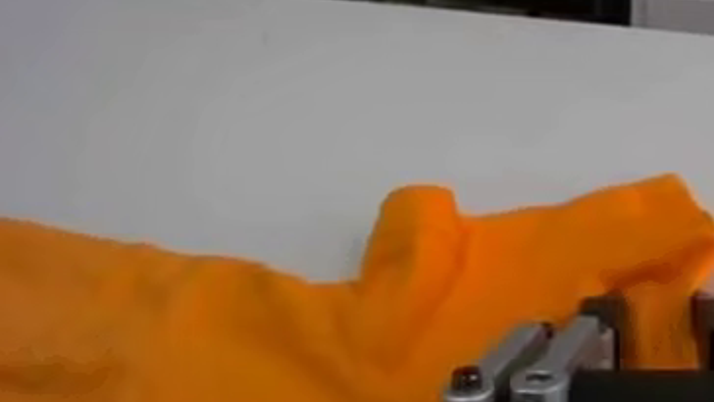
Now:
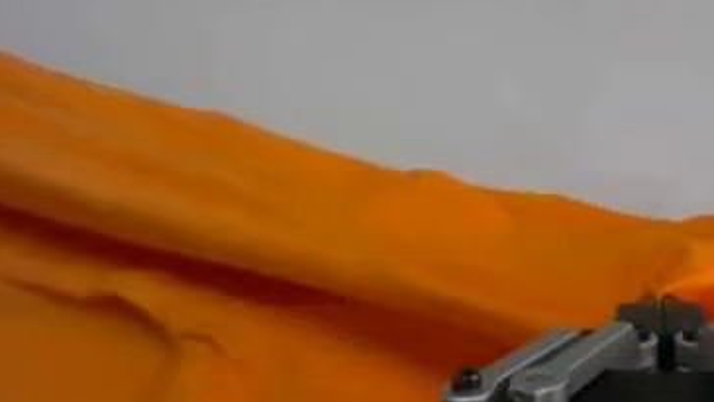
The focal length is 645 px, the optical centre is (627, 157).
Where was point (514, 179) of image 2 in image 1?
out of view
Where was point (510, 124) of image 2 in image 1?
out of view
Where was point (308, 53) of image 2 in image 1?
out of view
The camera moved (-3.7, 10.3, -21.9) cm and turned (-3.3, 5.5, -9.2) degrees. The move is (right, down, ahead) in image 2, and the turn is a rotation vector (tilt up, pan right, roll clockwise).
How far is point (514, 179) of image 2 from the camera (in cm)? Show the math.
Same point in image 1: out of view, so can't triangulate
Depth by eye ≈ 33.1 cm
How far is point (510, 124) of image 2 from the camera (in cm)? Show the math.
Same point in image 1: out of view, so can't triangulate
Depth by eye ≈ 36.6 cm
